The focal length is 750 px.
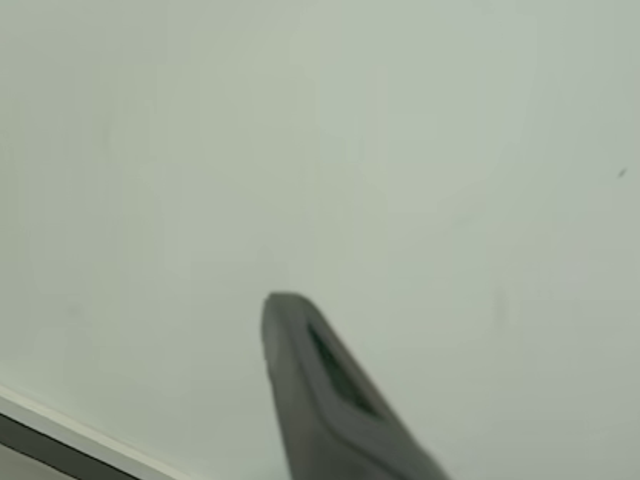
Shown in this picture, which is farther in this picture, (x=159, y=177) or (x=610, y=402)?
(x=610, y=402)

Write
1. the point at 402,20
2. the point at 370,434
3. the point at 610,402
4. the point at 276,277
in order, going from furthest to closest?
1. the point at 610,402
2. the point at 276,277
3. the point at 402,20
4. the point at 370,434

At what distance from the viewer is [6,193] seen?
0.635 meters

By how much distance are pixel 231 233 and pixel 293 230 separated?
0.057 meters

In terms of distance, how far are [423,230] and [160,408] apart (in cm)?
32.4

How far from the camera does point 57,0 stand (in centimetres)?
57.1

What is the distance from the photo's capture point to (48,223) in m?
0.661

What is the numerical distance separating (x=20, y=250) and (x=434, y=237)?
15.34 inches

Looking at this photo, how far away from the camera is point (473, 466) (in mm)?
932

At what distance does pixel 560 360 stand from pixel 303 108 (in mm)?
407

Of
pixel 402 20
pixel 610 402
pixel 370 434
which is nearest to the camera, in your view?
pixel 370 434

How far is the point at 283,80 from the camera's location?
652 millimetres

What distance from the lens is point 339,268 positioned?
758 millimetres

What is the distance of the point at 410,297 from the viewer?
2.603ft

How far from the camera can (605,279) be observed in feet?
2.730

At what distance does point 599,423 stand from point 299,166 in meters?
0.479

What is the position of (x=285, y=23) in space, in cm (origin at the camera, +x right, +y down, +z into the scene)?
(-2.9, -17.5, 62.9)

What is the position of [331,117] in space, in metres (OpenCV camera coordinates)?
(0.008, -0.105, 0.678)

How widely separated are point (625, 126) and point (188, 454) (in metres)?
0.532

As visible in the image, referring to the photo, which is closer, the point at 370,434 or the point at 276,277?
the point at 370,434

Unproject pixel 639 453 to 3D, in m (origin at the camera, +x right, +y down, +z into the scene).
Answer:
(0.350, 0.243, 0.973)

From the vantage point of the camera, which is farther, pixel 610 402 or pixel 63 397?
pixel 610 402

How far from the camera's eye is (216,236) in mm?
708
